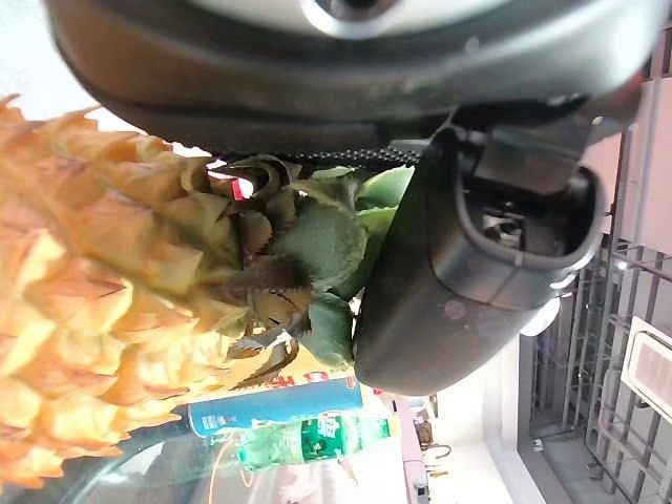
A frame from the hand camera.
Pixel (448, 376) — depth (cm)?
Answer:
8.1 cm
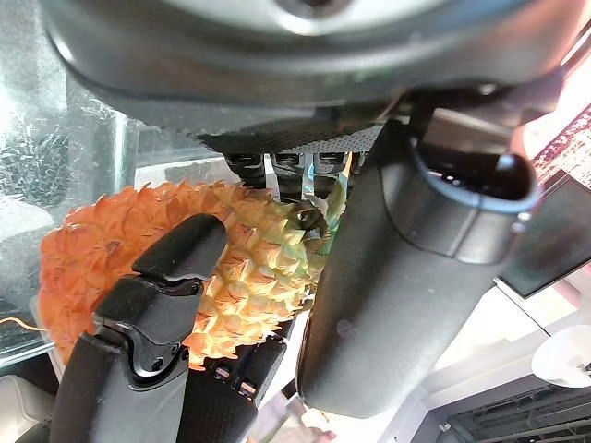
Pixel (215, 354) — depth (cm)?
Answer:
12.7 cm
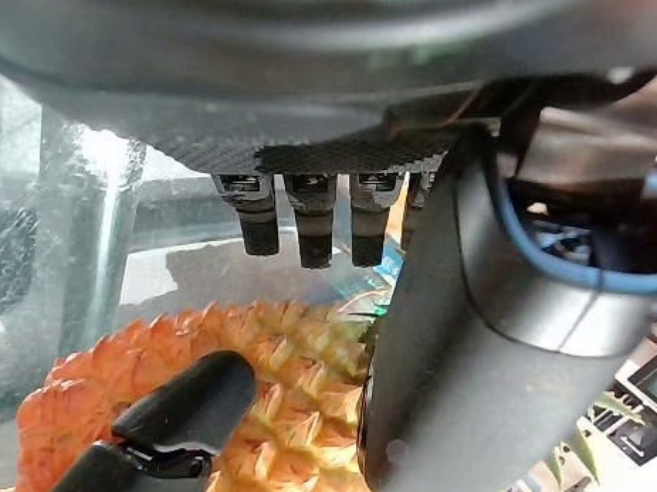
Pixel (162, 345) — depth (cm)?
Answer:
13.9 cm
